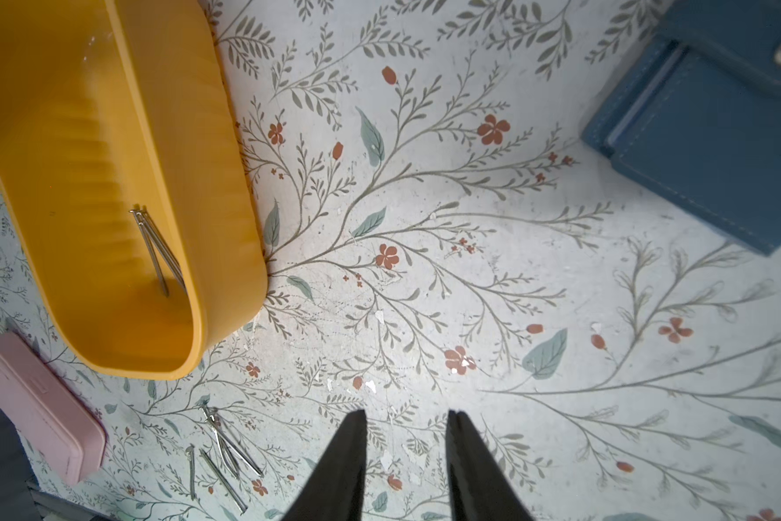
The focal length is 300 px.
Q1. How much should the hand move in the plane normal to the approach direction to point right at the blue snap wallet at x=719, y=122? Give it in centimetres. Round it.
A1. 11cm right, then 8cm up.

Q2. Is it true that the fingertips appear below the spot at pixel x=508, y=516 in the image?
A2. No.

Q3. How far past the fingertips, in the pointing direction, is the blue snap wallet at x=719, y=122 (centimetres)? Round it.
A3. 6cm.

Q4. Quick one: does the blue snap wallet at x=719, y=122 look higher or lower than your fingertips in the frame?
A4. Higher.

